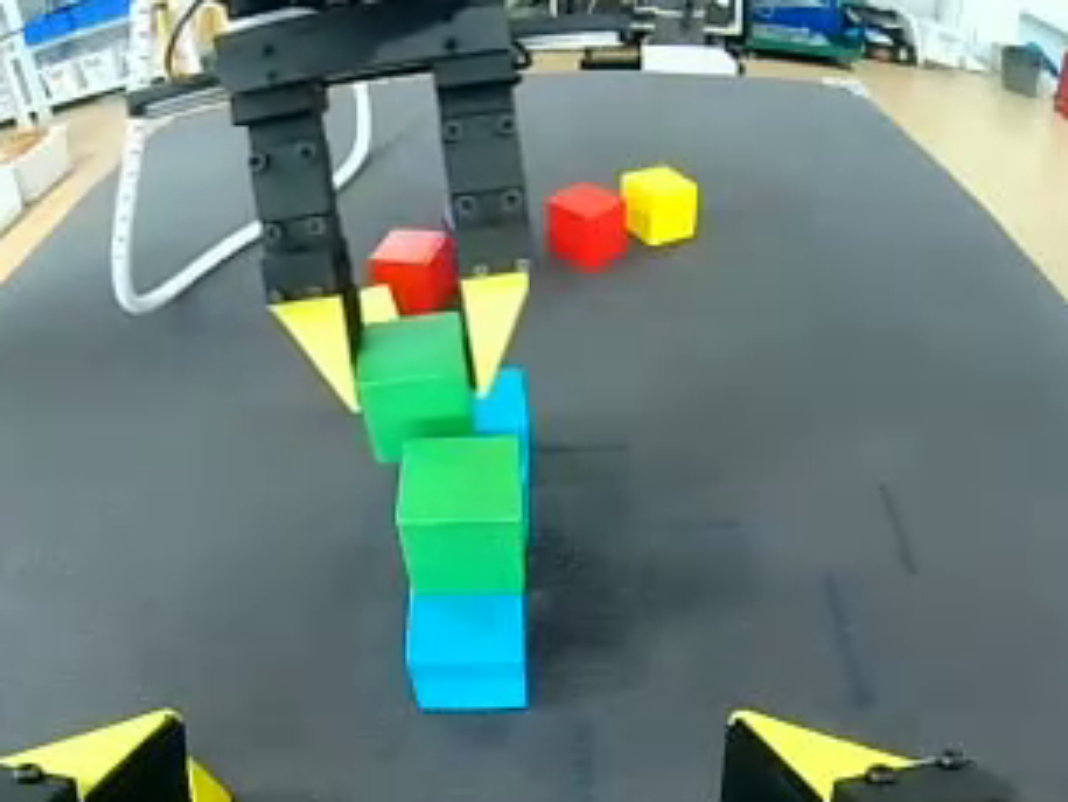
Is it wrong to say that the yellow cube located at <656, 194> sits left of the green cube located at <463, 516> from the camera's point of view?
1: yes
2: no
1: yes
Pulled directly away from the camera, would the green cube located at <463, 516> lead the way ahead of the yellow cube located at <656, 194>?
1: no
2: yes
1: no
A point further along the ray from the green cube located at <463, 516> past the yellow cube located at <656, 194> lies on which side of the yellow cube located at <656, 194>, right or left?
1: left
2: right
2: right
